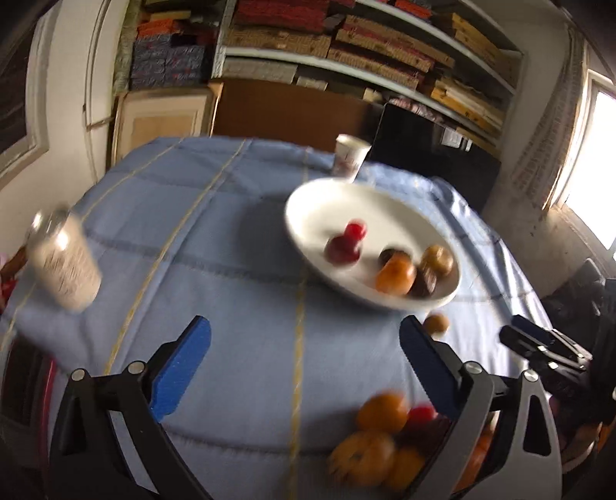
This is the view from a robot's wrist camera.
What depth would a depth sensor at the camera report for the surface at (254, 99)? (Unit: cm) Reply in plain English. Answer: The surface at (254, 99) appears at a camera distance of 102.8 cm.
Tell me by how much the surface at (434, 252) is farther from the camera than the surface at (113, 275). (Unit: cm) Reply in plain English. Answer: The extra depth of the surface at (434, 252) over the surface at (113, 275) is 8.3 cm.
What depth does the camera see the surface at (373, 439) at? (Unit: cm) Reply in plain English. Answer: Looking through the camera, the surface at (373, 439) is about 11.7 cm away.
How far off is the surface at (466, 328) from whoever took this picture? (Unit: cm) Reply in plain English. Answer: The depth of the surface at (466, 328) is 24.8 cm.
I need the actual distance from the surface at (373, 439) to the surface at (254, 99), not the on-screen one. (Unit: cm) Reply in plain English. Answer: The surface at (254, 99) lies at a distance from the surface at (373, 439) of about 134.1 cm.
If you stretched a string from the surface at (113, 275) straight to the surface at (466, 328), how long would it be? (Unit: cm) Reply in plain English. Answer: The estimated distance from the surface at (466, 328) to the surface at (113, 275) is 42.8 cm.
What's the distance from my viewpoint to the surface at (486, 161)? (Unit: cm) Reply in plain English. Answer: The surface at (486, 161) sits 113.9 cm from the camera.
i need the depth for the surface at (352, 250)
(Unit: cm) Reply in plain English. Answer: The depth at the surface at (352, 250) is 25.2 cm.
